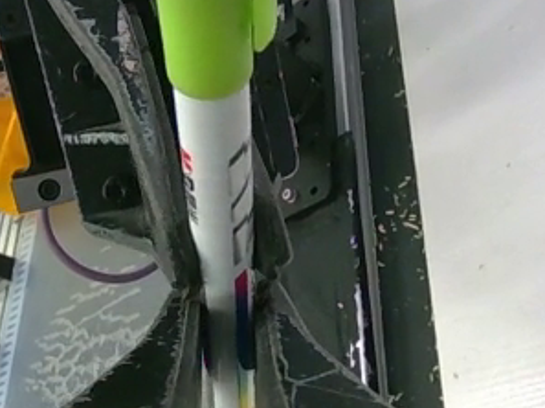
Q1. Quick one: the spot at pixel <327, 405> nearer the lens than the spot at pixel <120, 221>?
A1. yes

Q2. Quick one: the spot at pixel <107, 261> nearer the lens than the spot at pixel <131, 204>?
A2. no

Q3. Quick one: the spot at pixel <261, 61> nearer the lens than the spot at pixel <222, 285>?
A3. no

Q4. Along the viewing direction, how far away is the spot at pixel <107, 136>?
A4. 17.6 cm

